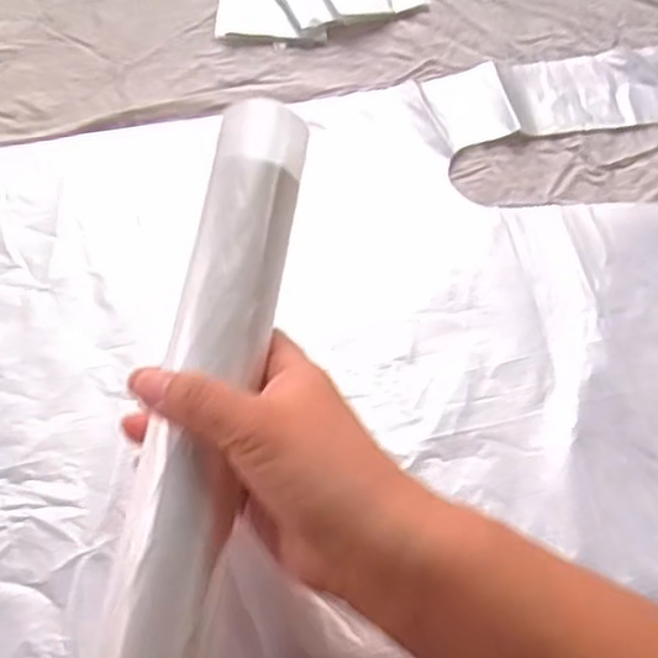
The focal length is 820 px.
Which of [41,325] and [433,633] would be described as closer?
[433,633]

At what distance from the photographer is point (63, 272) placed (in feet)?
1.37

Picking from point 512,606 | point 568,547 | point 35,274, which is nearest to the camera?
point 512,606

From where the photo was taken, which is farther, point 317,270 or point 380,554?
point 317,270

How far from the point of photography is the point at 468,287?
425 mm

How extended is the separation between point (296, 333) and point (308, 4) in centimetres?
22.8

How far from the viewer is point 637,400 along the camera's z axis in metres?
0.40

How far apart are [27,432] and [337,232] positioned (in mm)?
187

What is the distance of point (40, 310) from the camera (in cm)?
40.6

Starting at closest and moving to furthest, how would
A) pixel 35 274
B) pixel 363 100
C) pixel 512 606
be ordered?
pixel 512 606 → pixel 35 274 → pixel 363 100

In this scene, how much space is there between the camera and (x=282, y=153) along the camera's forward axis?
34.9 cm

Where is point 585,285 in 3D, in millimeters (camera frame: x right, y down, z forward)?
(131, -22, 427)

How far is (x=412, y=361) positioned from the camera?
0.41 metres

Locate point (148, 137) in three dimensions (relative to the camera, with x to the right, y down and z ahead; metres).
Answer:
(-0.102, -0.108, 0.458)

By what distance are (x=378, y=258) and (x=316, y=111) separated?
108 mm

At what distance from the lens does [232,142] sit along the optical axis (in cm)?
35.4

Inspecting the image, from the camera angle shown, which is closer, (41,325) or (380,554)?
(380,554)

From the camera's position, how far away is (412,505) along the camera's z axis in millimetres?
281

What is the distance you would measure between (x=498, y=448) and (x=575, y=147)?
0.19 metres

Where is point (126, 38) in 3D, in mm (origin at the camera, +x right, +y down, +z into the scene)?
(-125, -180, 501)

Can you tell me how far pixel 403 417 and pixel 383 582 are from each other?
0.12 metres

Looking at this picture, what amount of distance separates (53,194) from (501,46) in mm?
286

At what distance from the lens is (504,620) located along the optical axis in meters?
0.27
